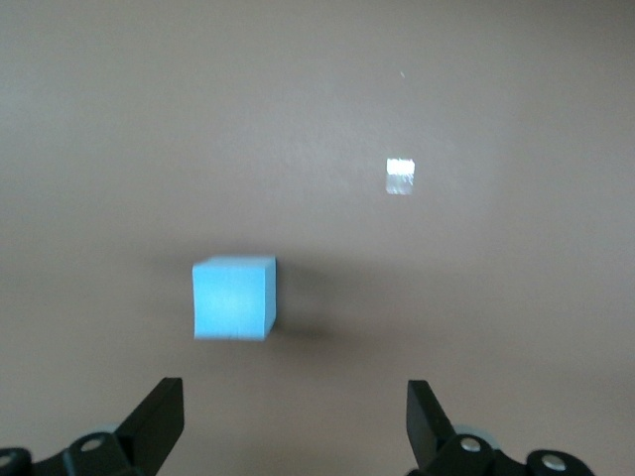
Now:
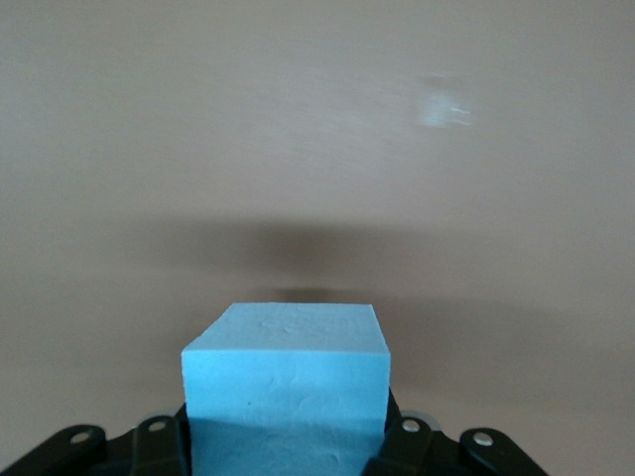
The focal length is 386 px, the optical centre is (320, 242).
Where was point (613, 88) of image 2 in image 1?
[498, 169]
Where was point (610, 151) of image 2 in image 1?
[497, 205]
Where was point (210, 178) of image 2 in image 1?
[251, 203]
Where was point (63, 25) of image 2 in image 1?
[173, 108]
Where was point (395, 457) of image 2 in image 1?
on the gripper
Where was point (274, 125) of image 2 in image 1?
[293, 175]
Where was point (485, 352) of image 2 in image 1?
[417, 327]
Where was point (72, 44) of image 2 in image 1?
[177, 118]
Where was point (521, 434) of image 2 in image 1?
[439, 385]
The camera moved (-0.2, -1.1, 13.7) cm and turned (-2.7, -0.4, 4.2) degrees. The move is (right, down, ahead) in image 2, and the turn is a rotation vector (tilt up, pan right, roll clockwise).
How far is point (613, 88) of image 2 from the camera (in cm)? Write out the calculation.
Match in image 1: (498, 169)
Lens distortion: small
With the camera's turn undone = (498, 169) rotated by (2.7, 0.4, -4.2) degrees = (497, 137)
Shift in x = 497 − 613 = -116 px
Pixels from centre = 497 − 320 = 177 px
Depth = (focal length × move right − pixels from centre × move ahead) ÷ shift = (386 × (-0.2) − 177 × 13.7) ÷ (-116) = (-77.2 − 2424.9) ÷ (-116) = -2502.1 ÷ (-116) = 21.6 cm
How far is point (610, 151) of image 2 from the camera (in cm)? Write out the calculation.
Match in image 1: (497, 205)
Lens distortion: small
With the camera's turn undone = (497, 205) rotated by (2.7, 0.4, -4.2) degrees = (498, 173)
Shift in x = 498 − 610 = -112 px
Pixels from centre = 498 − 320 = 178 px
Depth = (focal length × move right − pixels from centre × move ahead) ÷ shift = (386 × (-0.2) − 178 × 13.7) ÷ (-112) = (-77.2 − 2438.6) ÷ (-112) = -2515.8 ÷ (-112) = 22.5 cm
